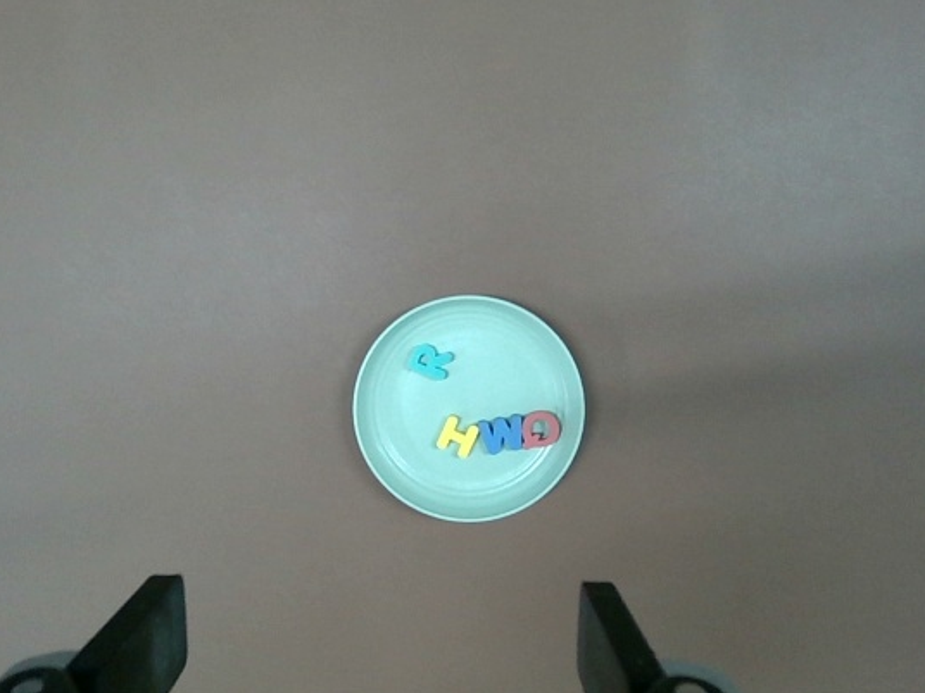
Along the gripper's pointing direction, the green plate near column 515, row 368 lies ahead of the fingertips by 43.3cm.
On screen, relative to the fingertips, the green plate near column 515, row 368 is higher.
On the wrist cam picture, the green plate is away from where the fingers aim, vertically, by 1.9cm up.
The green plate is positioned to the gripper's right.
